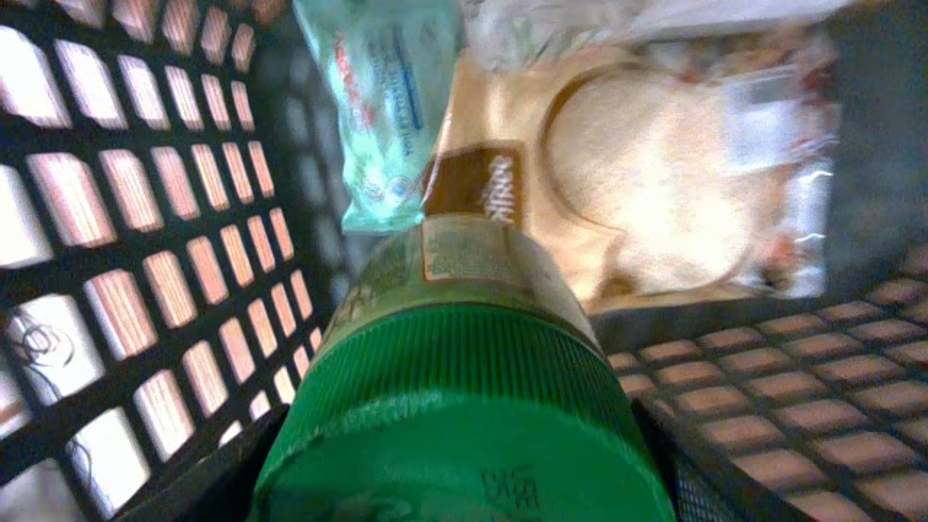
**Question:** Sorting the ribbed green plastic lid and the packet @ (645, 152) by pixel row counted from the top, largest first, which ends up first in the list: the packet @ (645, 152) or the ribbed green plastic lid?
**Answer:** The ribbed green plastic lid.

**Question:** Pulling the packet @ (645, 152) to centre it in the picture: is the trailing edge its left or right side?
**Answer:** Right.

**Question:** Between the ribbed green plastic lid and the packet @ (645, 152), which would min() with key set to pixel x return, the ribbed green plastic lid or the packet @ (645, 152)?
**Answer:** The ribbed green plastic lid.

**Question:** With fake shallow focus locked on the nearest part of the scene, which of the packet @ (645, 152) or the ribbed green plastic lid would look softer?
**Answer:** The packet.

